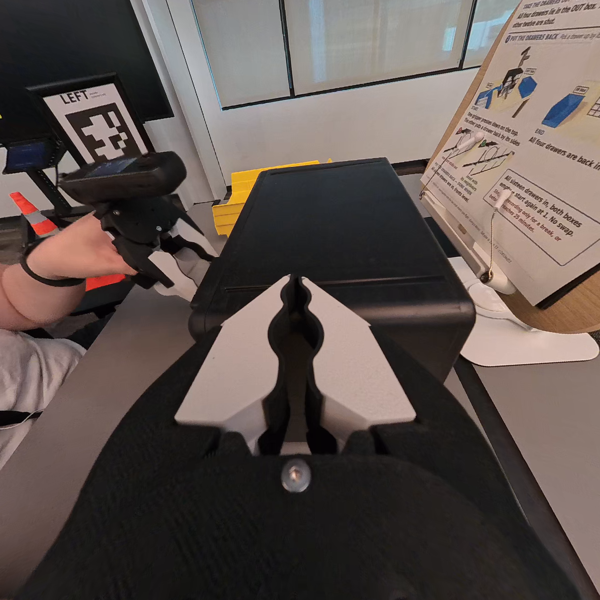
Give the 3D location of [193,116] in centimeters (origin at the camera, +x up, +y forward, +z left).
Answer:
(167.3, 229.8, 97.1)

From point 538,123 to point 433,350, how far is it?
259mm

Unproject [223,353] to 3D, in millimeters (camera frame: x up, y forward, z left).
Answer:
(-18, 84, 25)

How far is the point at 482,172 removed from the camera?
0.958 feet

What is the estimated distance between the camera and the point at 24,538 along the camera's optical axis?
0.847 feet

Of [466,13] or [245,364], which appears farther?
[466,13]

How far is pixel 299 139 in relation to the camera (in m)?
2.605

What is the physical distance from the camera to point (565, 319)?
0.192 meters

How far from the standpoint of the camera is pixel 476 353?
0.334m

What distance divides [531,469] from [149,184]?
0.444 meters

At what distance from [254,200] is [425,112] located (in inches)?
120.96

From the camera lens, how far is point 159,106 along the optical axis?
1.240 meters

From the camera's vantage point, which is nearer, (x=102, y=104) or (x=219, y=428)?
(x=219, y=428)

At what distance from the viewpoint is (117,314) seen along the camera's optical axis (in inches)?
19.38

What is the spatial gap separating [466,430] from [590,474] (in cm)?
31.9

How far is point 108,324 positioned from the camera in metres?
0.475

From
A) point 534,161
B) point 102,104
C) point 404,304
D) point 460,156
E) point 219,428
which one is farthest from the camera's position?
point 102,104
